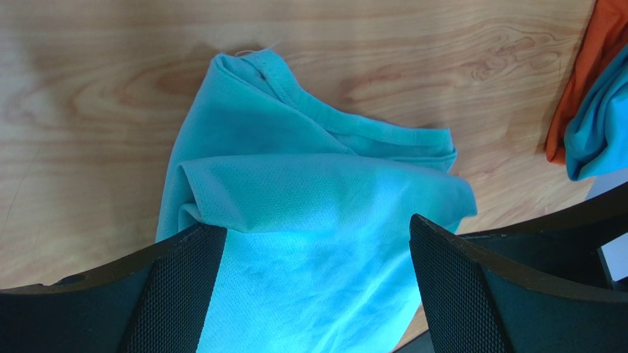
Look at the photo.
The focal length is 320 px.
Roughly how far is the cloth at <309, 184> from the orange t-shirt at <582, 81> in the actual scene, in mm? Tell me briefly.

Approximately 354 millimeters.

Looking from the camera, how much further away is the orange t-shirt at <582, 81> than the surface at <413, 35>, in mm? Tell me briefly.

Just about 127 millimeters.

Which is the closer of the two, the surface at <124, 88> or the surface at <156, 277>? Tell me briefly.

The surface at <156, 277> is the nearer one.

Checking: how far is the cloth at <309, 184> from my camera right now, in mm? Tell me briefly.

Depth: 153 millimeters.

